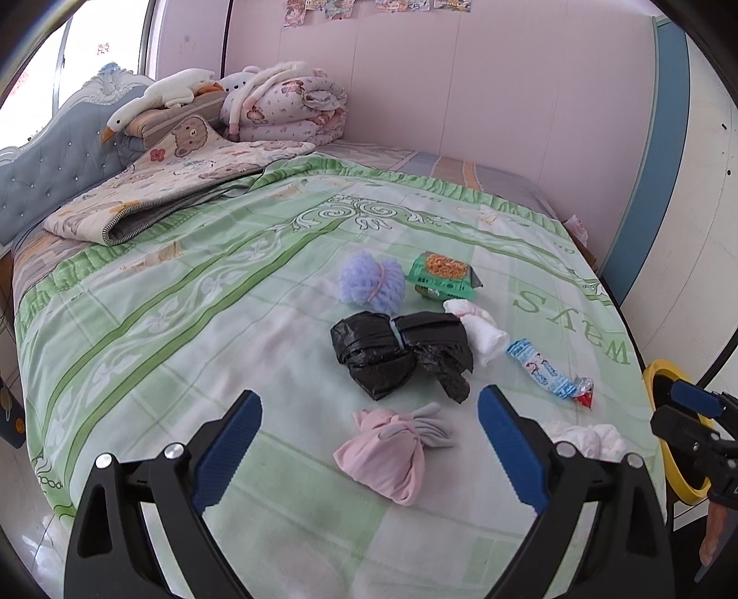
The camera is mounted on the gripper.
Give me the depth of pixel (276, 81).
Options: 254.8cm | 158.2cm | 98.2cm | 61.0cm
98.2cm
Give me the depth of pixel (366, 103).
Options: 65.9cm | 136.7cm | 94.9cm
136.7cm
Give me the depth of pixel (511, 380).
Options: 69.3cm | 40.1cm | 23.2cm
23.2cm
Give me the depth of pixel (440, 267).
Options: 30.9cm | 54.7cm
30.9cm
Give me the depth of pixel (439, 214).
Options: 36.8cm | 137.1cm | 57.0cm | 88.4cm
57.0cm
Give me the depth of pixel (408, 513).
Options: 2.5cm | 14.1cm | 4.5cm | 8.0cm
14.1cm
